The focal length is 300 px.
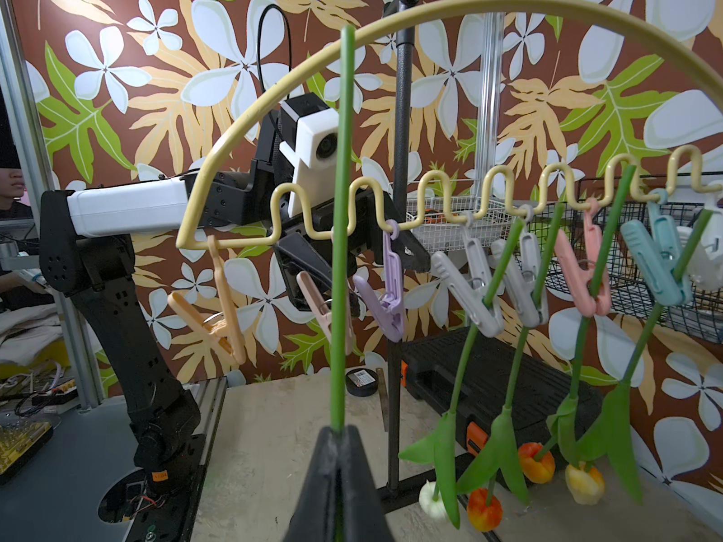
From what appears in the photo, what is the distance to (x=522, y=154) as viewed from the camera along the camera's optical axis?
2.448 ft

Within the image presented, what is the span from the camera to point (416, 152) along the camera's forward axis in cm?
80.0

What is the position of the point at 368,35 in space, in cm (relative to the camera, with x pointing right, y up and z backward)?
(0.2, 9.8, -13.6)

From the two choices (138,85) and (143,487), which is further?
(138,85)

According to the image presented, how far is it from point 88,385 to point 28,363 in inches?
8.16

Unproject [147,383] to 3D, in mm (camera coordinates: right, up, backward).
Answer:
(-317, -155, -423)

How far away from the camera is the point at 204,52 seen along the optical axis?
0.606m

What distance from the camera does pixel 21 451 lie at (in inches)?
19.62

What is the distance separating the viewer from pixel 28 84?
0.523 m

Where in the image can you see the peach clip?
(213, 324)

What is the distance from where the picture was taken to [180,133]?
0.623 metres

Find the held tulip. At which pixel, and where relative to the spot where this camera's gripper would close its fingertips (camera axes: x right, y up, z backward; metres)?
(340, 235), offset (0.001, 0.061, -0.004)

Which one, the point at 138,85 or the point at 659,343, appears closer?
the point at 659,343

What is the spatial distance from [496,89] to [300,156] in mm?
770

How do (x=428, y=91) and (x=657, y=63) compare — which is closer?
(x=657, y=63)

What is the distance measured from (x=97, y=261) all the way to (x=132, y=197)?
115 mm

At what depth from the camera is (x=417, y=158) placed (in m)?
0.805

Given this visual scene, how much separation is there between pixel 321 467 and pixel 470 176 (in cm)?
89.0

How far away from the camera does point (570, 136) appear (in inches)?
24.83
